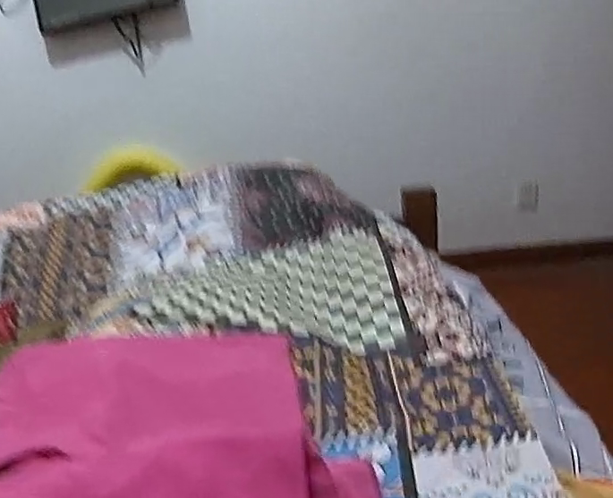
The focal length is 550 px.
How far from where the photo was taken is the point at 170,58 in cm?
149.5

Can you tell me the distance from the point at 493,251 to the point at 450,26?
30.08 inches

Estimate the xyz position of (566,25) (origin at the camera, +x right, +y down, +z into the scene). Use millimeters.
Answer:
(873, -785, 1602)

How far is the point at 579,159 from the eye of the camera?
70.02 inches

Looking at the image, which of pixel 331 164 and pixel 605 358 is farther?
pixel 331 164

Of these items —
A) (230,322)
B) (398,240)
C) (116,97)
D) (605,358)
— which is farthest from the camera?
(116,97)

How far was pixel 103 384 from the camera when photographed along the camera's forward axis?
0.39 meters

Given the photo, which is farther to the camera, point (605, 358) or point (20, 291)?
point (605, 358)

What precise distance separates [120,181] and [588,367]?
55.96 inches

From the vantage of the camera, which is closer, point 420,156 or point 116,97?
point 116,97

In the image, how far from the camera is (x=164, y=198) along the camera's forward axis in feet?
2.91

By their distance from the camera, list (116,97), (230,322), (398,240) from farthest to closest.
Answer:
1. (116,97)
2. (398,240)
3. (230,322)

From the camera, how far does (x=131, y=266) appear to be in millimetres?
766

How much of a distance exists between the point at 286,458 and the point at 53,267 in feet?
2.04

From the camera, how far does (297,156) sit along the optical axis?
1.65 metres

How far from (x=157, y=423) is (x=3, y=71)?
57.64 inches

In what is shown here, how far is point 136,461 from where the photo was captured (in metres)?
0.28

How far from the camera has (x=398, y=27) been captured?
1.55 metres

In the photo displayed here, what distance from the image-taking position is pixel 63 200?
910 mm

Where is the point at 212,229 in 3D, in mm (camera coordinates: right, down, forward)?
(-127, -28, 749)

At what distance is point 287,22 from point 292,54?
9.5 cm

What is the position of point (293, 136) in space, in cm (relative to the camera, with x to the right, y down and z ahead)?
(-3.0, -33.7, 162.7)

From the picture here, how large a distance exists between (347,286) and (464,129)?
4.176 ft
